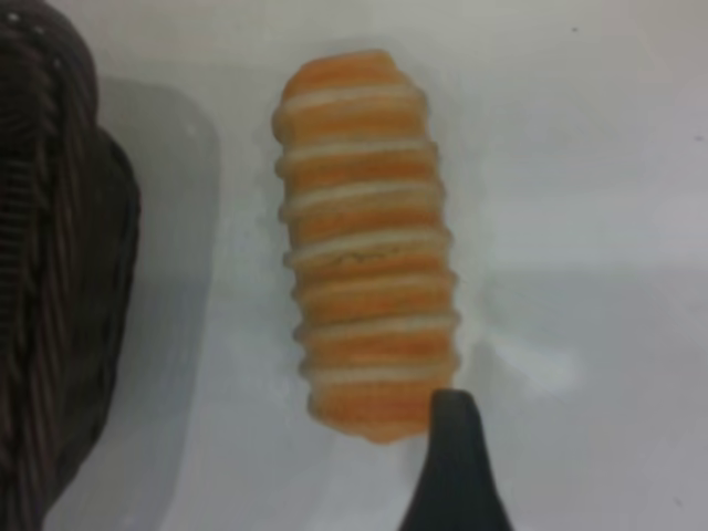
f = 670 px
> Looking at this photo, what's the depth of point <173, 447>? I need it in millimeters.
282
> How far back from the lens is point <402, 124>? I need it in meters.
0.251
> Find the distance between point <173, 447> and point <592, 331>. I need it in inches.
6.9
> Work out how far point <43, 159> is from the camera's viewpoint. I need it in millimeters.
193
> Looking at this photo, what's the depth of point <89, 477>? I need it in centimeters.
28.6
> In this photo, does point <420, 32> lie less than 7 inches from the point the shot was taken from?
Nope
